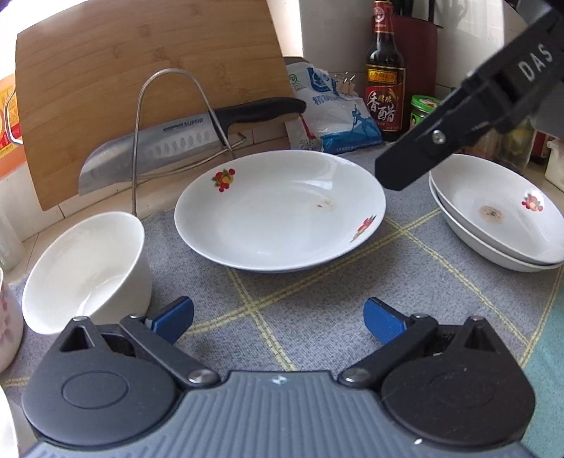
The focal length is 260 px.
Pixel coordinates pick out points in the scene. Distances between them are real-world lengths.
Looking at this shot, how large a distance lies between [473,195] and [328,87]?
0.848 ft

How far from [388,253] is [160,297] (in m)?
0.18

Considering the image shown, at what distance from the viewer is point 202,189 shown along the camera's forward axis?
25.4 cm

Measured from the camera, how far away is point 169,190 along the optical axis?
1.022 feet

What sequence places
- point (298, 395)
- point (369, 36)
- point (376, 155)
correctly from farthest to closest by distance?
point (369, 36)
point (376, 155)
point (298, 395)

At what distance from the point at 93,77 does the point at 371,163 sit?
36.6cm

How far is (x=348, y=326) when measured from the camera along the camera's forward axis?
0.16 m

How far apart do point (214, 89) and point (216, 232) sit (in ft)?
0.60

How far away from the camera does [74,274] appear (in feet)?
0.55

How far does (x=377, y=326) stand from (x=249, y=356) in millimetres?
77

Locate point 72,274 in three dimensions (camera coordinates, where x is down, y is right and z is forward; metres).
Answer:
(0.031, -0.171, 0.167)

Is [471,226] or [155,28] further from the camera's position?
[155,28]

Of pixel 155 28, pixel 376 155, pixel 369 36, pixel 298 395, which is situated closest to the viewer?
pixel 298 395

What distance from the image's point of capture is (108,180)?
0.794 ft

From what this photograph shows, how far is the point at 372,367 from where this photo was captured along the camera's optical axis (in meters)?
0.06

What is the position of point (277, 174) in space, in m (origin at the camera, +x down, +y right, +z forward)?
(-0.069, -0.002, 0.287)

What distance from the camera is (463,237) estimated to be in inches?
7.22

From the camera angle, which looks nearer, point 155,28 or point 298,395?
point 298,395

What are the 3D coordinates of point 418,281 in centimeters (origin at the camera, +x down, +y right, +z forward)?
(3.4, 10.5, 17.7)

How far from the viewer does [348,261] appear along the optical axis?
199 mm

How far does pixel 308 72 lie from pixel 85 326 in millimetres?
397

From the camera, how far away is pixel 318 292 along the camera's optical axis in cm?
17.9

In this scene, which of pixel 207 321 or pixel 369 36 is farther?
pixel 369 36
